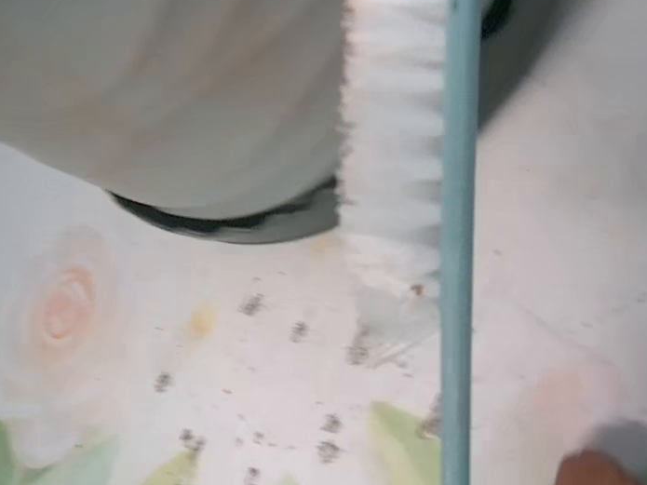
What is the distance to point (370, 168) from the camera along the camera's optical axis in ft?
0.336

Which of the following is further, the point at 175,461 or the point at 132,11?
the point at 175,461

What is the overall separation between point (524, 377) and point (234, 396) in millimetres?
107

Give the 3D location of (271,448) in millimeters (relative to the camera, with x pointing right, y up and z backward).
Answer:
(-16, -65, -210)

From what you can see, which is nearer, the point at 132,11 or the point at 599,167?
the point at 132,11

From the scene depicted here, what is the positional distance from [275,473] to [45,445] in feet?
0.399

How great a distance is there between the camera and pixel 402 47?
103mm

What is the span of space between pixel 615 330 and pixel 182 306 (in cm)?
16.4

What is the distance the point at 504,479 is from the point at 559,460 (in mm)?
16

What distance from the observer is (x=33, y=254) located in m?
0.323

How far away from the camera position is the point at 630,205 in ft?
0.541

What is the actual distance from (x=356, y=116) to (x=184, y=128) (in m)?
0.086

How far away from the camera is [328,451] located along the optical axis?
196mm

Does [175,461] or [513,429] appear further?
[175,461]

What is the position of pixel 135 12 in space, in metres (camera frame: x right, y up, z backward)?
(-0.037, 0.043, -0.151)

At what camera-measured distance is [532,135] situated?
0.189m

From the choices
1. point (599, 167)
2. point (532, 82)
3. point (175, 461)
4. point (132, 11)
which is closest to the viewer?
point (132, 11)

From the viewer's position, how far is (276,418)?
21.2 centimetres

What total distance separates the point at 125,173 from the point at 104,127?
23 millimetres

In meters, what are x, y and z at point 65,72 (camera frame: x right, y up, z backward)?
(-0.054, 0.033, -0.158)

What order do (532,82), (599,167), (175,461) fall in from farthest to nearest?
1. (175,461)
2. (532,82)
3. (599,167)

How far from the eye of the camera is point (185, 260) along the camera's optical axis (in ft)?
0.861

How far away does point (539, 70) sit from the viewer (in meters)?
0.195
